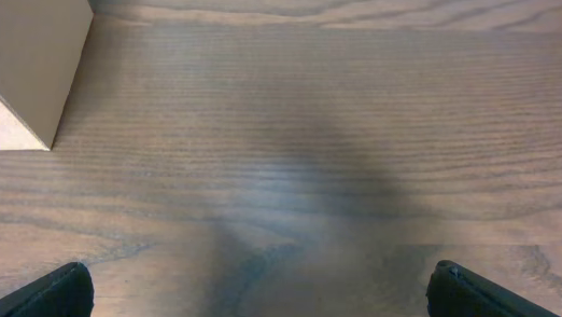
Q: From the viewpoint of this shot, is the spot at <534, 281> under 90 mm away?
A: no
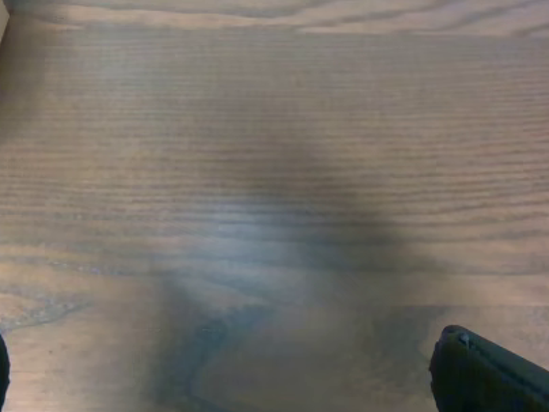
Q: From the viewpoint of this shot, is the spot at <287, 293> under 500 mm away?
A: yes
